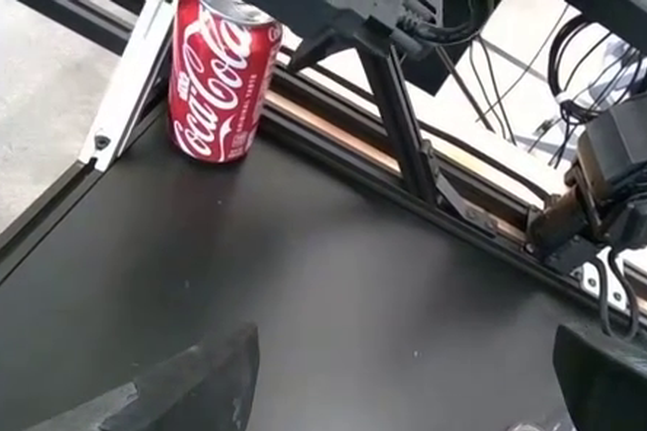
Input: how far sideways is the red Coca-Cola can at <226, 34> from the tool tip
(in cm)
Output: 8.9 left
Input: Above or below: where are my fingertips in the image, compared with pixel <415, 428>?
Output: above
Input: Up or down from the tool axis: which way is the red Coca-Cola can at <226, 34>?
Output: up
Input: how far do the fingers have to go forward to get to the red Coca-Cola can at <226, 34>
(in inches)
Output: 8.3
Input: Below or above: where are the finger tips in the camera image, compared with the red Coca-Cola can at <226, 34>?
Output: below
